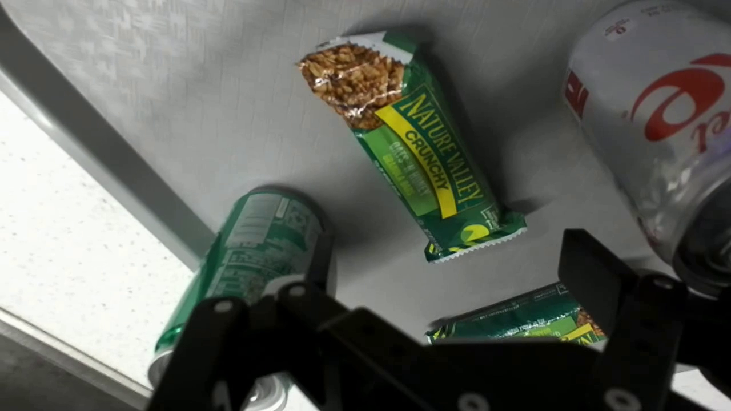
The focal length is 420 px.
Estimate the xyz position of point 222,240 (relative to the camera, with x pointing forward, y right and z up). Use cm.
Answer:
(19.8, -7.0, -1.9)

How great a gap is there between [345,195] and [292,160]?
35mm

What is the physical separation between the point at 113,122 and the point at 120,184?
33mm

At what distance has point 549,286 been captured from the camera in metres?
0.258

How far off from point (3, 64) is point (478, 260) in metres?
0.260

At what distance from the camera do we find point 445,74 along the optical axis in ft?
0.620

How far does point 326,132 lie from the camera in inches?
8.32

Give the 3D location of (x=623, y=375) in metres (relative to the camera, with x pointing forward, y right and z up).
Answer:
(0.074, 0.045, -0.031)

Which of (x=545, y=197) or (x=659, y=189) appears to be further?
(x=545, y=197)

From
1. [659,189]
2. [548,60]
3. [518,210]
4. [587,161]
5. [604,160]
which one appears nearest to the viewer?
[659,189]

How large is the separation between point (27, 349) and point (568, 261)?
1.421 feet

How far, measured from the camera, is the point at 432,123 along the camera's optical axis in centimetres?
17.9

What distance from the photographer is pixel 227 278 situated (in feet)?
0.564

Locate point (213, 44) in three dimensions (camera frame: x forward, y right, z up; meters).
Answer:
(0.190, -0.071, 0.071)

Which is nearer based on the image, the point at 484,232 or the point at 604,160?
the point at 604,160

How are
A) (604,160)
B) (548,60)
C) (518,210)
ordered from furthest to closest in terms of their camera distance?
(518,210)
(548,60)
(604,160)

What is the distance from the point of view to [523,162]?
0.212 m

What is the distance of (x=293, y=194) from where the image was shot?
0.230 meters

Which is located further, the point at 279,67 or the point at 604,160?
the point at 279,67

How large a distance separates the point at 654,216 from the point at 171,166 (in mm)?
222

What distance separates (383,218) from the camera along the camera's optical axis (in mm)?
240

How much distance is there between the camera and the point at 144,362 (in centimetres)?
35.5

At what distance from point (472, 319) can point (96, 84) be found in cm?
25.1
